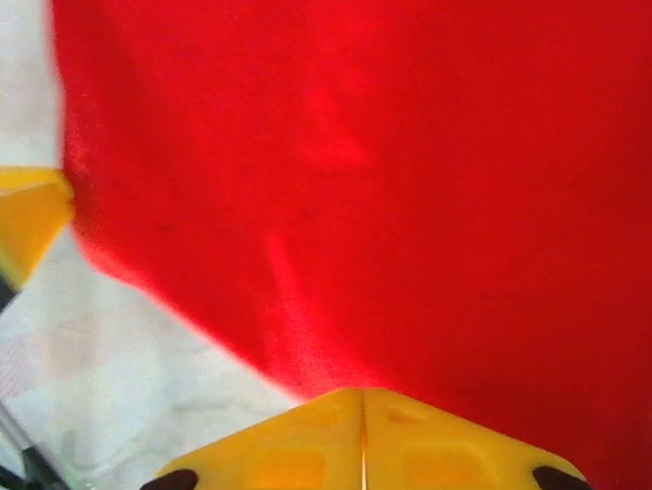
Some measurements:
[INFO] depth reading for the red cloth at x=400, y=143: 12.9 centimetres
[INFO] shallower of the surface at x=331, y=449 and the surface at x=143, y=216: the surface at x=331, y=449
[INFO] closer to camera (the surface at x=107, y=462 vs the surface at x=244, y=242): the surface at x=244, y=242
[INFO] the surface at x=324, y=442-the surface at x=387, y=74 closer to camera: the surface at x=324, y=442
[INFO] the surface at x=104, y=83 camera depth: 21.1 centimetres
[INFO] estimated 3D distance, the surface at x=104, y=83 to the red cloth at x=400, y=143: 14.2 centimetres
